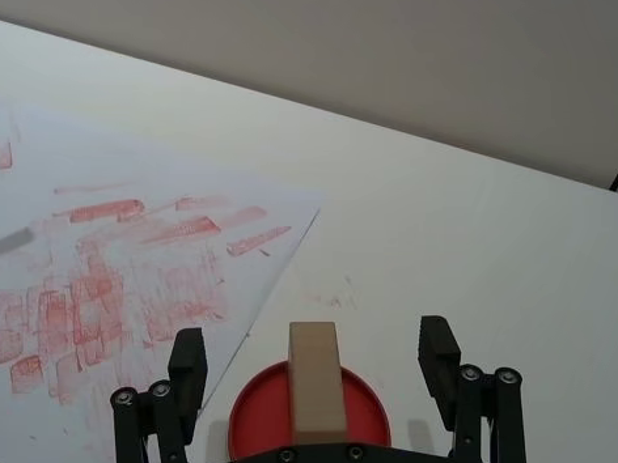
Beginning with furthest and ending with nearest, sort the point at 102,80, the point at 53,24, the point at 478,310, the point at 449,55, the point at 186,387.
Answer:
the point at 53,24, the point at 102,80, the point at 449,55, the point at 478,310, the point at 186,387

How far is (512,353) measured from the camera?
0.256 m

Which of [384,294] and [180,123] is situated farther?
[180,123]

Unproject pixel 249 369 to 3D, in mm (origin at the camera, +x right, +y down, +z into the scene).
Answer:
(-27, 62, 236)

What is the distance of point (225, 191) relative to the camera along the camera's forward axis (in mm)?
325

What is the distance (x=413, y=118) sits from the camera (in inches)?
16.24

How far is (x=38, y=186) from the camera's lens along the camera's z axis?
31.1cm

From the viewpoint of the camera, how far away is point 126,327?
0.804 feet

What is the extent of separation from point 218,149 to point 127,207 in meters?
0.081

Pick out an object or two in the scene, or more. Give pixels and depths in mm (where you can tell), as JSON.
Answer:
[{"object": "stamp", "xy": [317, 381]}, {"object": "counter", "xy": [511, 232], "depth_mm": 322}]

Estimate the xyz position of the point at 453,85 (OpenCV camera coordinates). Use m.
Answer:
(0.110, -0.111, 0.387)

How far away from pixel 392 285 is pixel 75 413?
16.3 centimetres

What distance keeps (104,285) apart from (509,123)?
308 millimetres

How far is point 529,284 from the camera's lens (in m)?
0.292

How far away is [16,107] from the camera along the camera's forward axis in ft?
1.220

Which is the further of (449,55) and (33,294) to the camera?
(449,55)

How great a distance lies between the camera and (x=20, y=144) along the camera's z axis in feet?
1.116

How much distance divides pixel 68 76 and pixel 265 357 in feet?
1.019
